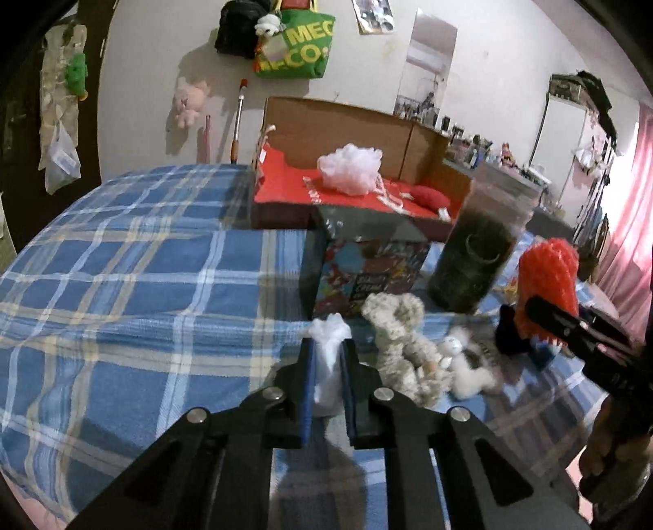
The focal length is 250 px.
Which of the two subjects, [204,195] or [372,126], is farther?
[372,126]

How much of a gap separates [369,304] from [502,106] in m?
1.967

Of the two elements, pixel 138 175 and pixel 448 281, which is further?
pixel 138 175

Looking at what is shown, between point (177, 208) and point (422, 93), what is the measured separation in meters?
1.474

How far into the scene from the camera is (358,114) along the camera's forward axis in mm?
383

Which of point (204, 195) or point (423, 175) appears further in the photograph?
point (423, 175)

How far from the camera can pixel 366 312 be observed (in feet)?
0.463

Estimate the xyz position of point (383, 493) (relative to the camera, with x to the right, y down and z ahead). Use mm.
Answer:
(27, 100, 85)

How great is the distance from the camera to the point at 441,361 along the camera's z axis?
0.473 feet

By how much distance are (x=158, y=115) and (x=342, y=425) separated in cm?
154.1

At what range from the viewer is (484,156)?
1.172m

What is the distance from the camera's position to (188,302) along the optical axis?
0.497ft

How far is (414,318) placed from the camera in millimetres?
140

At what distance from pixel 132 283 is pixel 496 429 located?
0.280 m

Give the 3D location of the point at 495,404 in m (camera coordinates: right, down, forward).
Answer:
(0.116, 0.084, 0.129)

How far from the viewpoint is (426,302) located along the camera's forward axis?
20.2cm

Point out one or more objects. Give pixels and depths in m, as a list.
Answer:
- white soft wad (329, 359): 0.115 m
- cardboard box (429, 143): 0.435 m
- white pouf (351, 169): 0.319 m
- plaid tablecloth (123, 285): 0.147 m

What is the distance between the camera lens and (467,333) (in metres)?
0.164
